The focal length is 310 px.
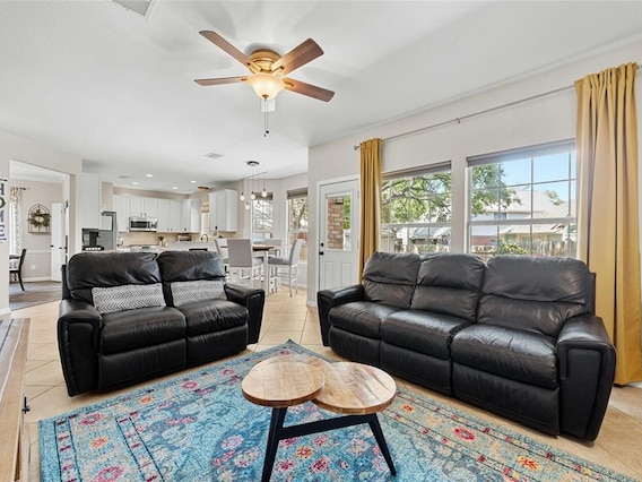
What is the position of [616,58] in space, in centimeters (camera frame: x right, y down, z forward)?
(236, -146, 247)

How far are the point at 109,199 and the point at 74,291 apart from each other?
22.1 feet

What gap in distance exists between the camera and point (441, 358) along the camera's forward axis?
2193mm

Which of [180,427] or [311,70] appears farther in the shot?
[311,70]

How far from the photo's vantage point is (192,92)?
10.6 ft

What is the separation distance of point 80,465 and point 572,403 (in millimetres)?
2584

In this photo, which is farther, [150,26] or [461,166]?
[461,166]

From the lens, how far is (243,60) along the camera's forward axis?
2225 millimetres

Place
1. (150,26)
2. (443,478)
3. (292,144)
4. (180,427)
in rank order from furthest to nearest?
(292,144), (150,26), (180,427), (443,478)

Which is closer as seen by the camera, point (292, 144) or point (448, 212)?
point (448, 212)

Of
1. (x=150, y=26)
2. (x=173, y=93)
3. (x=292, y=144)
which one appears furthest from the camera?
(x=292, y=144)

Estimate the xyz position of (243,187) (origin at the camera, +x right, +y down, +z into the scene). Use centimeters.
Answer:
(-197, -137, 798)

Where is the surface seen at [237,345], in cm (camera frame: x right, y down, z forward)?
(-78, 98, 293)

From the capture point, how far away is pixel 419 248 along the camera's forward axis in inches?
157

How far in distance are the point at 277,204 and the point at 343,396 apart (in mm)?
6628

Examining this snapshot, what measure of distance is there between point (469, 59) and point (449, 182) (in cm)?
135

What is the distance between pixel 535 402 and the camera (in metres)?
1.80

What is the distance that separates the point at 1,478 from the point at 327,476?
1.26 m

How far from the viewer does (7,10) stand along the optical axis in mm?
2083

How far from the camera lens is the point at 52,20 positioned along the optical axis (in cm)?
218

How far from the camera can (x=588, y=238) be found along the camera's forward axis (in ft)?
8.31

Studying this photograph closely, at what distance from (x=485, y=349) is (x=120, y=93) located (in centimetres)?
402

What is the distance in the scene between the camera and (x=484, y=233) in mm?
3343
